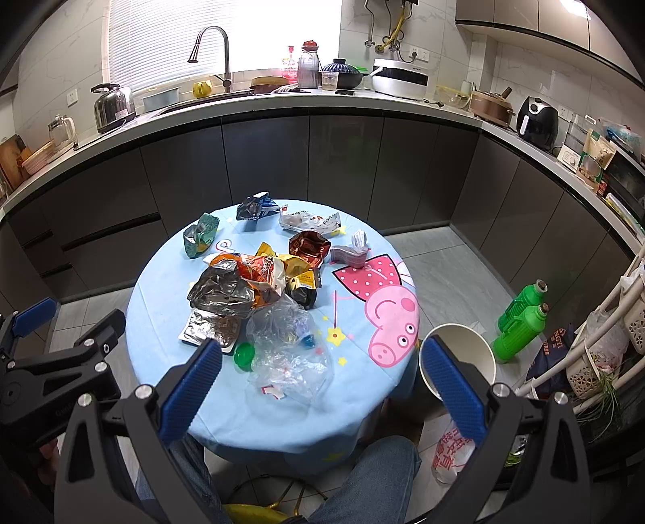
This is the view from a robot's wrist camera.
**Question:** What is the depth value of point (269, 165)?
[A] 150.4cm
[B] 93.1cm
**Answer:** B

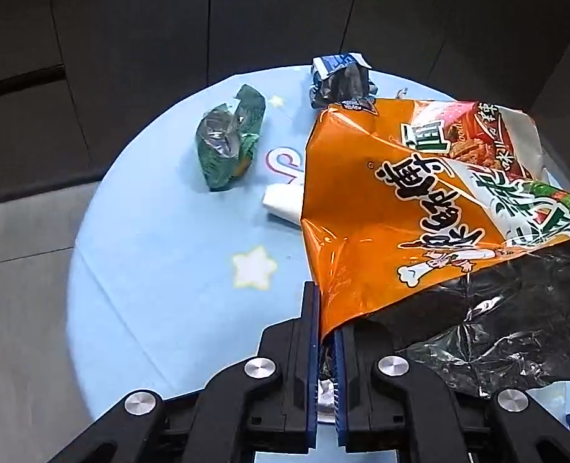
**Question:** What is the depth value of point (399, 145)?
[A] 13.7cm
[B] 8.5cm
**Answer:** A

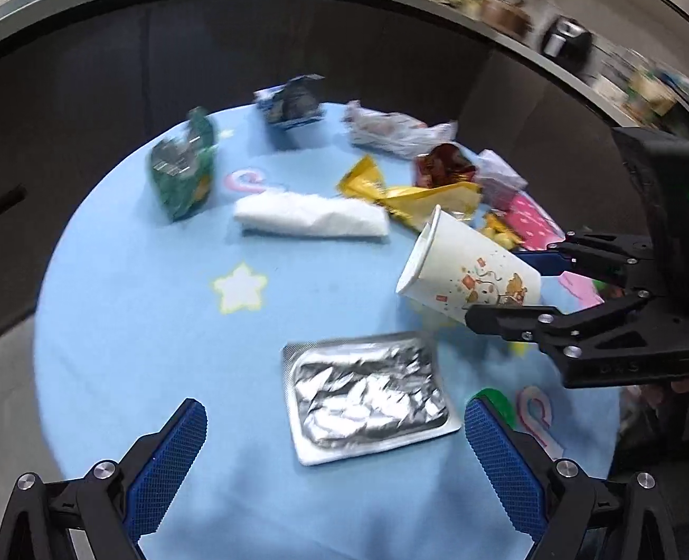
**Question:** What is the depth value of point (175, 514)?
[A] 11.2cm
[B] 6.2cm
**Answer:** A

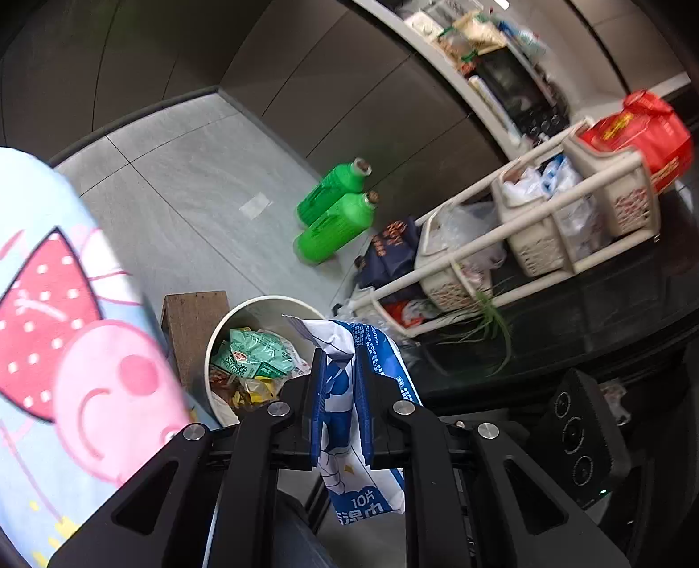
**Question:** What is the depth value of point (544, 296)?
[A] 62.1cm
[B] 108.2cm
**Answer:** A

